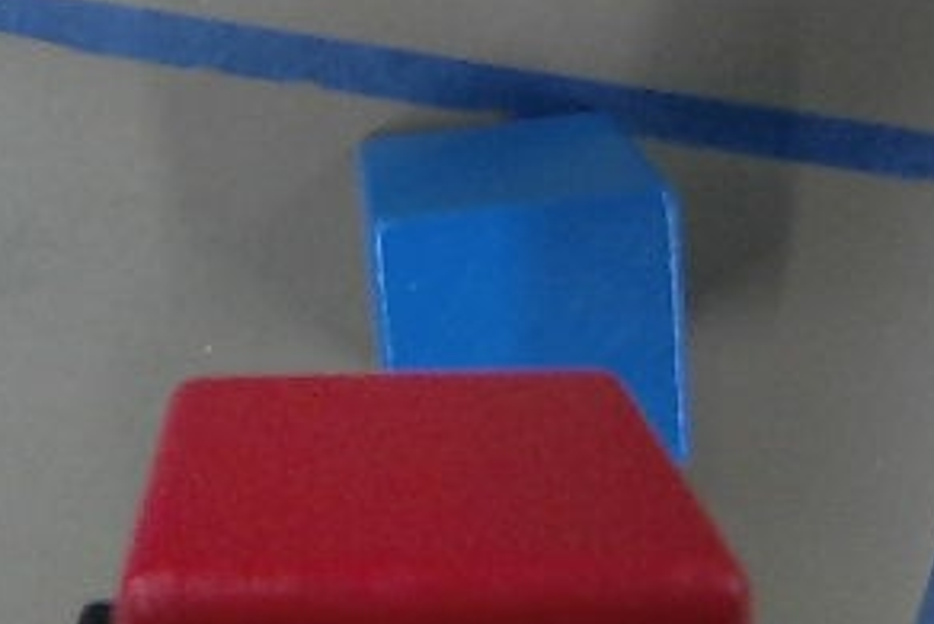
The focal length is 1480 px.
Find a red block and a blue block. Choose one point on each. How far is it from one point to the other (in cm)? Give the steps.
Red block: at (433, 612), depth ≈ 11.7 cm
Blue block: at (526, 235), depth ≈ 23.5 cm
Gap in the image plane ≈ 3.3 cm
Depth gap = 23.5 - 11.7 = 11.8 cm
Distance = √(gap in the image plane² + depth gap²) = √(3.3² + 11.8²) = 12.3 cm
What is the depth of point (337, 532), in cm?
12.5
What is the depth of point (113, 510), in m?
0.300
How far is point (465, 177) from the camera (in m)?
0.251
